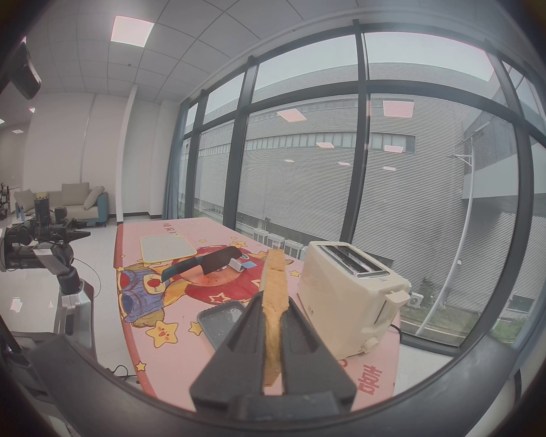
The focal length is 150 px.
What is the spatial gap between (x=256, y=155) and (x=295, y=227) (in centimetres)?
99.4

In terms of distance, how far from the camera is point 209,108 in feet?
7.95

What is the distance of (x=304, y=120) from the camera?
1.34 meters

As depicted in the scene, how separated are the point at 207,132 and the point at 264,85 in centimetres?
142.9

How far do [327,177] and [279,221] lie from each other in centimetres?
66.6

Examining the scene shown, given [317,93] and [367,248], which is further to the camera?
[317,93]

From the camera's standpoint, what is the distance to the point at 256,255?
2.035 ft

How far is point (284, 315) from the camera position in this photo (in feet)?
0.23

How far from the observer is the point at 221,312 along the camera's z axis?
0.968 ft

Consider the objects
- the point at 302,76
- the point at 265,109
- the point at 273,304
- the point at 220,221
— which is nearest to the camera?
the point at 273,304

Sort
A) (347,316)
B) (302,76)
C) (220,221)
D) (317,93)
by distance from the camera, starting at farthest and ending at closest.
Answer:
(220,221) → (302,76) → (317,93) → (347,316)

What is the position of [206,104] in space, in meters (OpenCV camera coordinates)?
(-1.359, -2.317, 2.490)

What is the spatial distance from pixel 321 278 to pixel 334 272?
47mm

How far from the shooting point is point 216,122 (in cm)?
217.9

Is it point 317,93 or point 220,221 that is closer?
point 317,93

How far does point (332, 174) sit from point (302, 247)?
0.74 m

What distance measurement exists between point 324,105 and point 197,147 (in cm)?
248.3

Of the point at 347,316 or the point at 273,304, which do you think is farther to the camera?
the point at 347,316

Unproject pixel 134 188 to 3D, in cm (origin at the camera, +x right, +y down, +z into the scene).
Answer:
(-330.4, -70.2, 281.7)

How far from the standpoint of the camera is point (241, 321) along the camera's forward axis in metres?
0.06

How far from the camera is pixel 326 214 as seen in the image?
130.1cm

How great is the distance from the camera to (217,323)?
264 millimetres

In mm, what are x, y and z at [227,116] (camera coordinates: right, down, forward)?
(-678, -1520, 1964)
